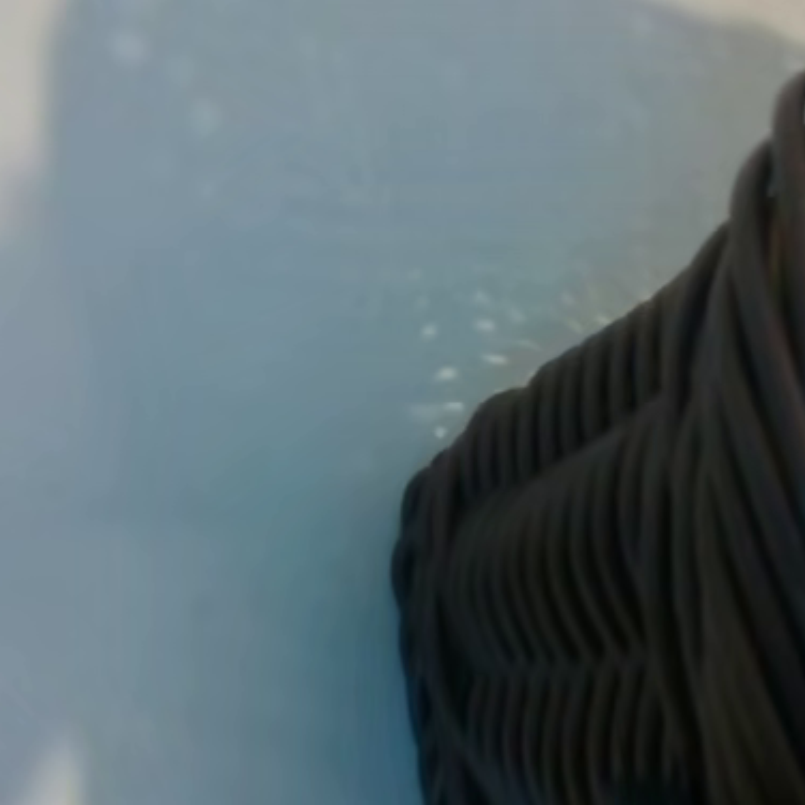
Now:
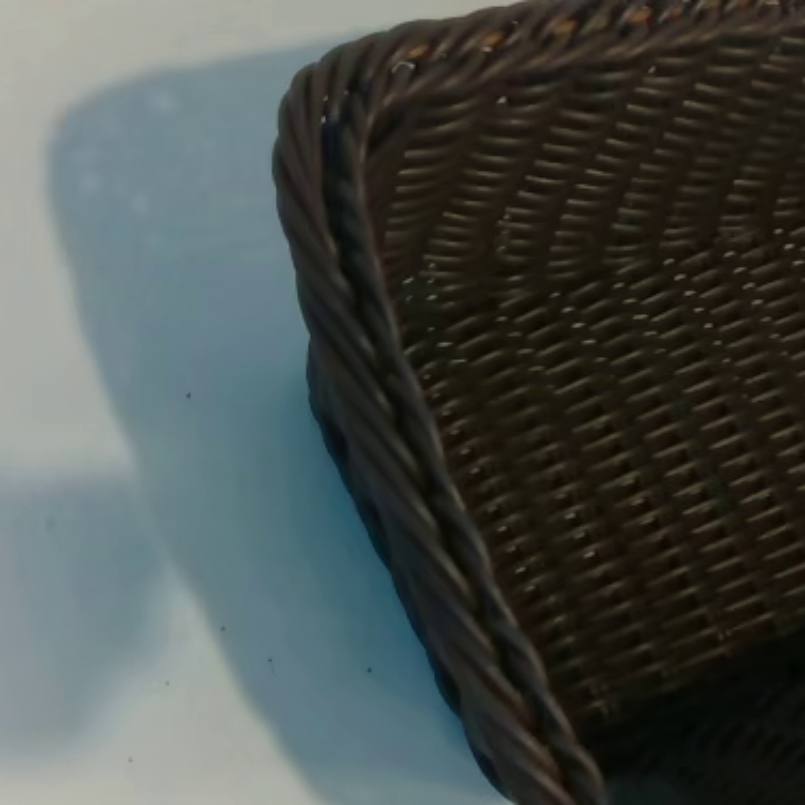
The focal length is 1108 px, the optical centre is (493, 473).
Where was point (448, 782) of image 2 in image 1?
out of view
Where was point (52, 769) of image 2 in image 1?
out of view
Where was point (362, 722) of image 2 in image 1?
out of view
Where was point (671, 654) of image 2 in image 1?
out of view
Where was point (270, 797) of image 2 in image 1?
out of view
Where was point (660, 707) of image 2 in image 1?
out of view
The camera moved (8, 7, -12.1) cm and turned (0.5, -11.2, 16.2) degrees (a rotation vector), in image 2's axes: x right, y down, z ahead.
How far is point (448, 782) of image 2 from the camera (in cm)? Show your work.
Match in image 1: out of view, so can't triangulate
Depth by eye: about 33.4 cm
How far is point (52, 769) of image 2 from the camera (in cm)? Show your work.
Match in image 1: out of view, so can't triangulate
Depth by eye: about 29.8 cm
